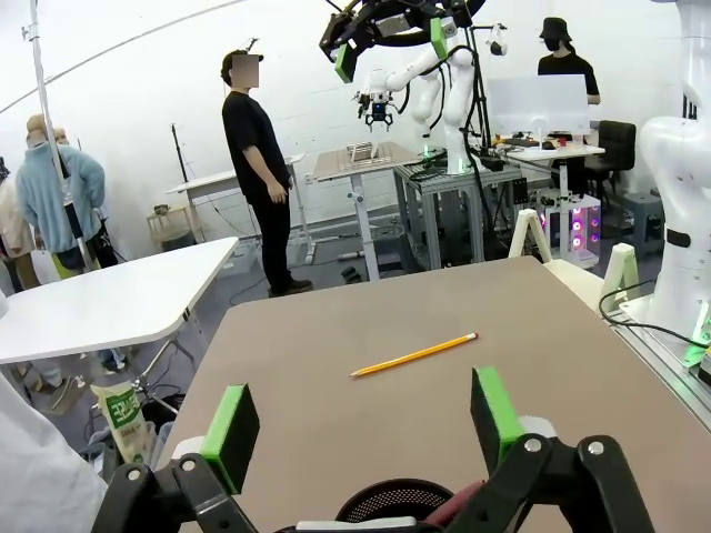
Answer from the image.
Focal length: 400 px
If I'm looking through this camera, how far away is the surface at x=329, y=178? ~2.07 m.
Quick sanity check: the surface at x=232, y=110 more than 5 m out from the camera? No.
Give an estimate of the distance between the surface at x=232, y=110 and the surface at x=478, y=148. ~1.64 m.
i need the depth for the surface at x=102, y=86 ~3.32 m.
Find how much deeper the surface at x=478, y=148 is than the surface at x=146, y=420 in this image. ~0.95 m.
what is distance of the surface at x=327, y=269 to the camera ~3.29 m.
Find the depth of the surface at x=152, y=386. ~2.06 m.
How distant is the surface at x=327, y=269 from the surface at x=102, y=86? ~3.14 m.
